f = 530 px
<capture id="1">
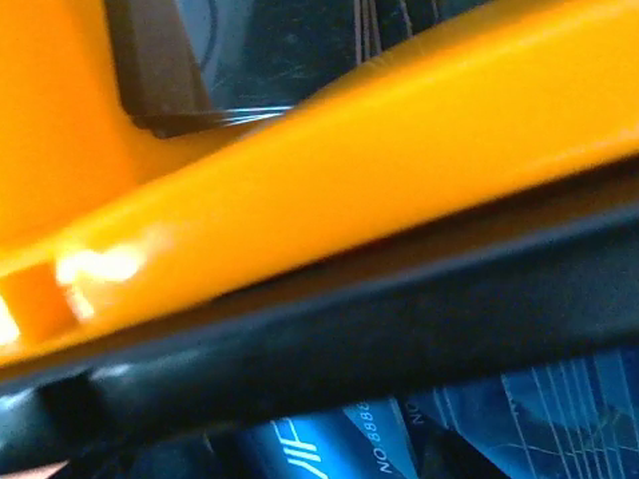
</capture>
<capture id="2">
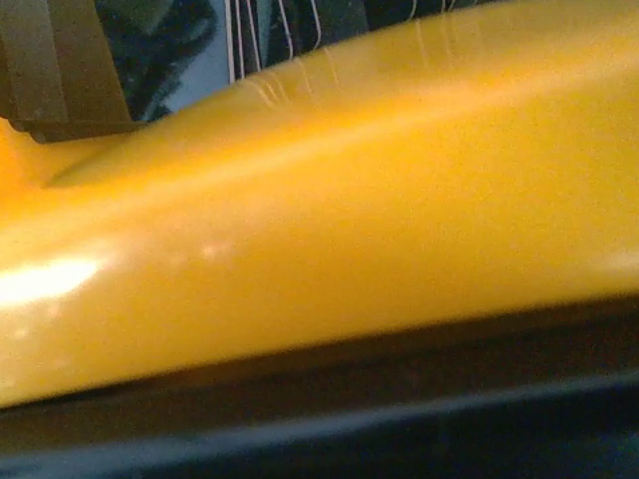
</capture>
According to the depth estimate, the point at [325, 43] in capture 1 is 0.101 m from the camera.
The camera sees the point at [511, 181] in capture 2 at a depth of 0.046 m.
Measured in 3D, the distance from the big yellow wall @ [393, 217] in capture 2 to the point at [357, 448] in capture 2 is 0.020 m.
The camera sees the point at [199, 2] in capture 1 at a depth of 0.104 m.
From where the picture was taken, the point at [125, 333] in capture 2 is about 0.051 m away.
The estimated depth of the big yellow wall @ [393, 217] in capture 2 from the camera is 0.048 m.
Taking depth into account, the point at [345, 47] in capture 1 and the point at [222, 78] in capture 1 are 0.025 m apart.
